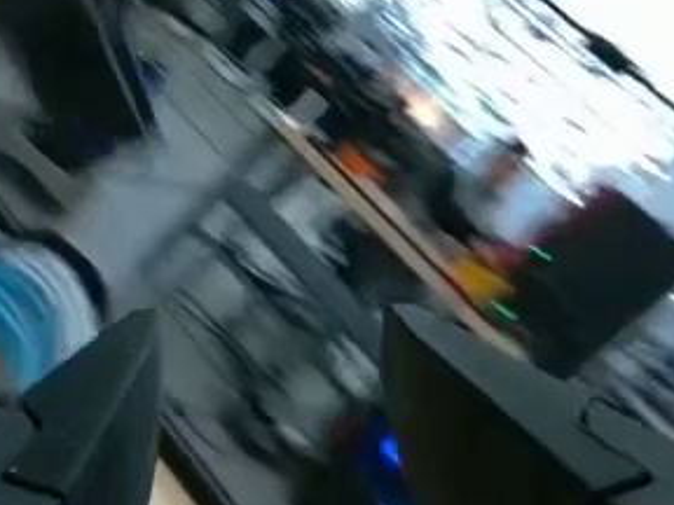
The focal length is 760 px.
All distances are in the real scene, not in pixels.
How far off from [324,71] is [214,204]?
0.948 meters

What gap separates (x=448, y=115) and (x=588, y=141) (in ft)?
1.977

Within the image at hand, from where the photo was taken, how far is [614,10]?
3524 millimetres

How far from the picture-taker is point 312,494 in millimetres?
2678

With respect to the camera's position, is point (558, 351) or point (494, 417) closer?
point (494, 417)

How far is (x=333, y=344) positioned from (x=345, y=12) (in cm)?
177.4

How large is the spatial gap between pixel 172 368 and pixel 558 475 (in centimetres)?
266.9

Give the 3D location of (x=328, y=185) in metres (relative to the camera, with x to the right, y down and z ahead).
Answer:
(-0.042, -0.259, 2.920)

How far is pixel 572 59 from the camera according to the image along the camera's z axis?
354.0 centimetres

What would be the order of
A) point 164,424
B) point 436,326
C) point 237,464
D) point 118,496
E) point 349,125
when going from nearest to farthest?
point 118,496, point 436,326, point 164,424, point 237,464, point 349,125

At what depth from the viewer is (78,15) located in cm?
31.4

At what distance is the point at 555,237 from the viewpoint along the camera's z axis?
310.0 cm

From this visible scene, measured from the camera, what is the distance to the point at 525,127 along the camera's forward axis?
354.0cm

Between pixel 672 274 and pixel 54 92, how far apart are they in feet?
9.730

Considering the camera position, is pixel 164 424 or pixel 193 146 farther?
pixel 193 146

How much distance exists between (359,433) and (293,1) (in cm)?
224.5

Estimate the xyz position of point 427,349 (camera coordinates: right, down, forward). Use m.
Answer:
(0.010, 0.011, 0.092)

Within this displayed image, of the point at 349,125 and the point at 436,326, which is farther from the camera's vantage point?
the point at 349,125

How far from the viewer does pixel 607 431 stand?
74mm

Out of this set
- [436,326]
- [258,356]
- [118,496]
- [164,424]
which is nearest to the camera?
[118,496]

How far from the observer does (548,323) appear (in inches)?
119.60

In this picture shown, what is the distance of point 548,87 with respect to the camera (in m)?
3.544

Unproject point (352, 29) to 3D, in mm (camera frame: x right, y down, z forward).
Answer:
(66, -1118, 3760)
